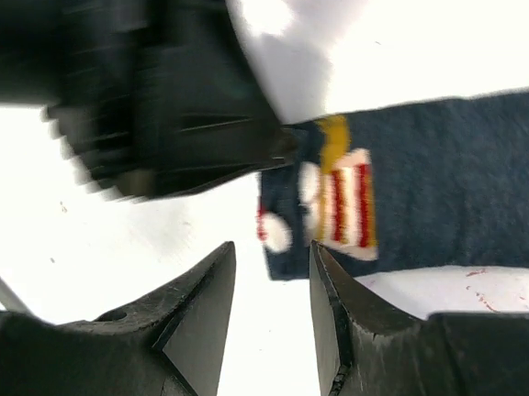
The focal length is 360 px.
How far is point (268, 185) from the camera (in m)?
0.19
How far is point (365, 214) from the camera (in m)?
0.17
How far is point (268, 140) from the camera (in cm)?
15.6
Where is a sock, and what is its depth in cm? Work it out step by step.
Location: (455, 181)
Endpoints: (411, 104), (419, 267)
Apparent span = sqrt((419 - 411)^2 + (267 - 104)^2) = 163 px
True span: about 7.7 cm
Depth = focal length * true span / apparent span = 360 * 7.7 / 163 = 17.0 cm
